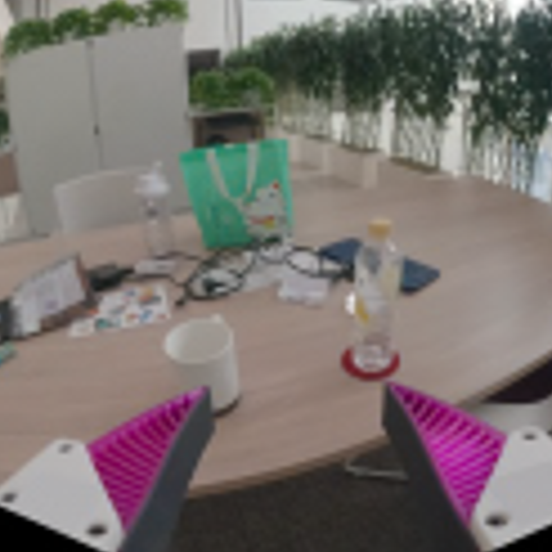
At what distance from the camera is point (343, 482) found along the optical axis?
3.861 feet

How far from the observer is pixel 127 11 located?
8.348ft

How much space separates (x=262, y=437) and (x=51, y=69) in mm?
3221

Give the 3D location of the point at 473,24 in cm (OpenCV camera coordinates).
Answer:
(148.0, -186.7, 222.6)

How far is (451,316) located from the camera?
668 millimetres

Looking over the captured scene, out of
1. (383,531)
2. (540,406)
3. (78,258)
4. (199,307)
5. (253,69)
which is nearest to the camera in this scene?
(540,406)

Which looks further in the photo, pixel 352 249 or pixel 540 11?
pixel 540 11

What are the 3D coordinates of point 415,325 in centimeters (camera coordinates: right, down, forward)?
(24.2, 9.0, 65.7)

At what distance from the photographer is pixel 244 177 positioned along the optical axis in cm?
93.9

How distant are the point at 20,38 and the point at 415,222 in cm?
326.6

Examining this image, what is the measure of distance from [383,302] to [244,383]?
0.233m

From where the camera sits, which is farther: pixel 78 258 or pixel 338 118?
pixel 338 118

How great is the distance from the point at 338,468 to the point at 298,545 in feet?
1.112

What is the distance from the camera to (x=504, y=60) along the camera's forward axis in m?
2.089

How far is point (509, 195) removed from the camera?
1.296m

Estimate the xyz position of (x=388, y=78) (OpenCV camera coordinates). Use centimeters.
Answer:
(101.4, -178.7, 315.2)

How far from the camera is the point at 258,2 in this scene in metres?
7.383

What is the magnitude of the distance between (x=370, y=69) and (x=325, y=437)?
3657 mm

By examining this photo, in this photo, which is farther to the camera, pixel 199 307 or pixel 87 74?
pixel 87 74

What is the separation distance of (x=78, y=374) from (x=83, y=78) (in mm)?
2893

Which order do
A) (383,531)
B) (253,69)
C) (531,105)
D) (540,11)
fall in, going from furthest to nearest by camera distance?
(253,69), (531,105), (540,11), (383,531)

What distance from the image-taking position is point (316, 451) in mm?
448

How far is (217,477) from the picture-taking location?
1.374 ft
